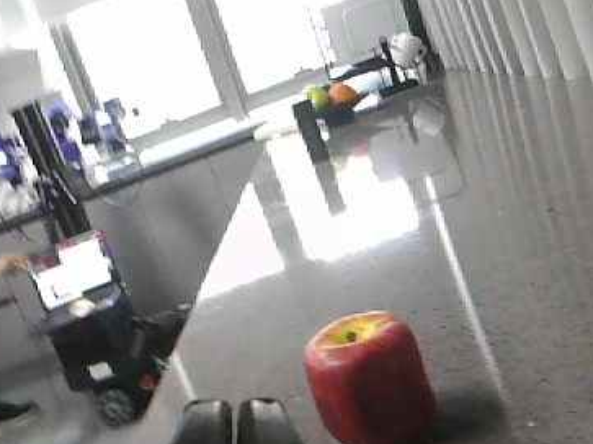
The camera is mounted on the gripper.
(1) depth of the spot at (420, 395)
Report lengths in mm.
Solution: The camera is 410 mm from the spot at (420, 395).
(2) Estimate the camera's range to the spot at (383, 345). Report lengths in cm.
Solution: 40.7 cm or so.
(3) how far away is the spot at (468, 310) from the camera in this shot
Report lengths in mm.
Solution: The spot at (468, 310) sits about 585 mm away.
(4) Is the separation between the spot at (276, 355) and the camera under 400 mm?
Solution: no
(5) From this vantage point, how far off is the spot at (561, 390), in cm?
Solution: I'd say 42.8 cm.
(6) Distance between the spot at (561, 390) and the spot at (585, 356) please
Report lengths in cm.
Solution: It's about 3.7 cm.
